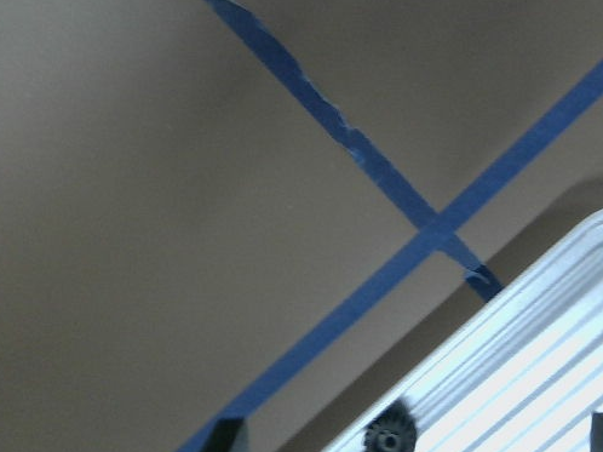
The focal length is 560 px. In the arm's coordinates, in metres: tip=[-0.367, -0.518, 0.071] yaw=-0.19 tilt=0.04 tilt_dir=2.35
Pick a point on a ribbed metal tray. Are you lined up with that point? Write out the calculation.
Ribbed metal tray: at (590, 384)
Going straight down, the gripper lands at: (409, 351)
Offset right in the picture ≈ 0.072 m
Offset up in the picture ≈ -0.014 m
Picture right, in the arm's axes = (cos(yaw), sin(yaw)) = (cos(-0.19), sin(-0.19)) = (0.982, -0.189)
Picture up, in the arm's axes = (-sin(yaw), cos(yaw)) = (0.189, 0.982)
Move = offset right × picture right + offset up × picture up = 0.072 × (0.982, -0.189) + (-0.014) × (0.189, 0.982) = (0.068, -0.027) m
New position = tip + move = (-0.367, -0.518) + (0.068, -0.027) = (-0.299, -0.545) m
Length of the move = √(0.068² + (-0.027)²) = 0.073 m
Lined up (within 0.02 m)? 0.073 ≥ 0.02, so no
